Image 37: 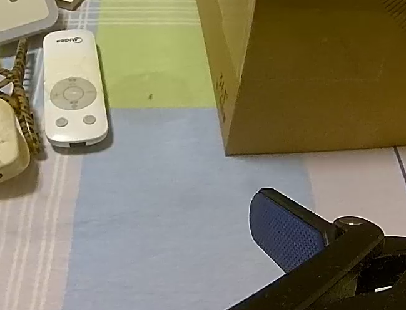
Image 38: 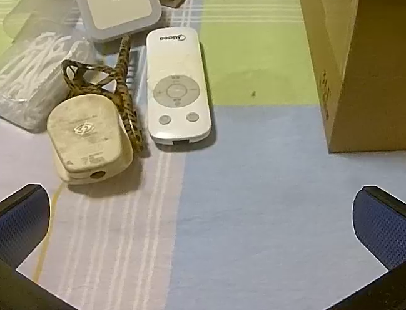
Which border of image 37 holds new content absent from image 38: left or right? Right
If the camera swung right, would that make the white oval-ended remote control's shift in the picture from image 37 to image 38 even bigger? No
